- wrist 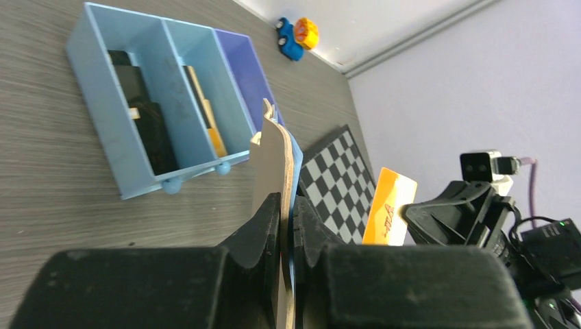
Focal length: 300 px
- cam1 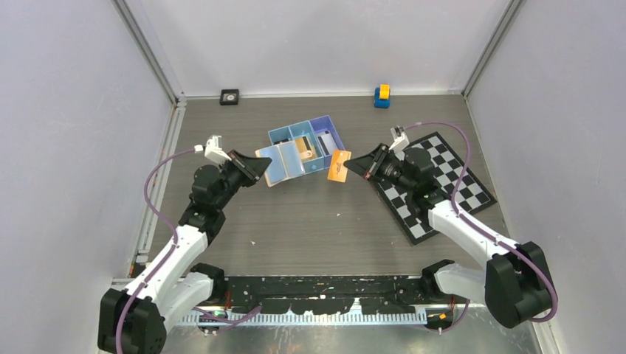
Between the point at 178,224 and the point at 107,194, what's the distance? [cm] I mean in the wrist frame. It's about 8.1 cm.
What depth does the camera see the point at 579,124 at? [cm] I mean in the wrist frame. About 62.7 cm from the camera.
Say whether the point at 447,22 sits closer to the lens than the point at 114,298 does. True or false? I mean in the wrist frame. false
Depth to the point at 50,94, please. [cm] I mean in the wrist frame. About 27.2 cm from the camera.
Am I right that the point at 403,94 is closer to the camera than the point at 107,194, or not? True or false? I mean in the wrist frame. false
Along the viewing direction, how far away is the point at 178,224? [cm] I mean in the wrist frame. 33.3 cm from the camera.
